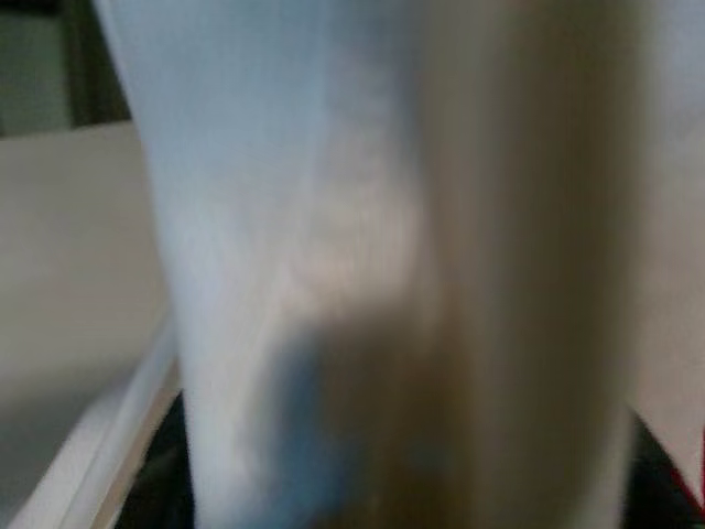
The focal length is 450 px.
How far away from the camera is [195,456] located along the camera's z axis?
6.7cm
